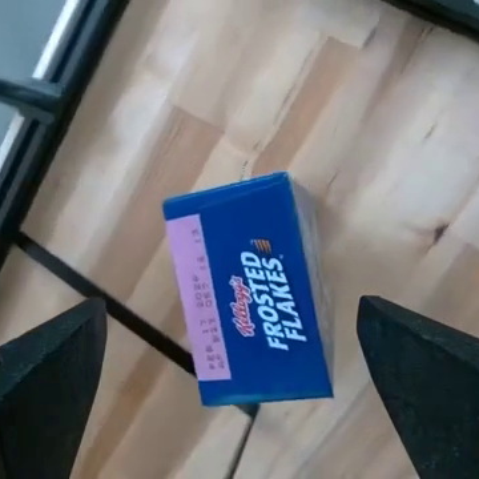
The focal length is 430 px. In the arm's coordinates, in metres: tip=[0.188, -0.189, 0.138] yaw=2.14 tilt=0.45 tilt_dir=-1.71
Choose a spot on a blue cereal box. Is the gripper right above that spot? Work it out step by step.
Blue cereal box: at (242, 230)
Where the gripper would land: (261, 292)
Gap right in the image ~ -0.006 m
Gap up in the image ~ 0.020 m
Image right, in the arm's axes = (cos(yaw), sin(yaw)) = (cos(2.14), sin(2.14)) = (-0.539, 0.842)
Image up, in the arm's axes = (-sin(yaw), cos(yaw)) = (-0.842, -0.539)
Move = gap right * image right + gap up * image up = -0.006 * (-0.539, 0.842) + 0.020 * (-0.842, -0.539) = (-0.014, -0.016) m
Target = tip + move = (0.188, -0.189) + (-0.014, -0.016) = (0.174, -0.205) m
Length of the move = sqrt((-0.014)**2 + (-0.016)**2) = 0.021 m
Lined up (within 0.02 m)? 0.021 >= 0.02, so no
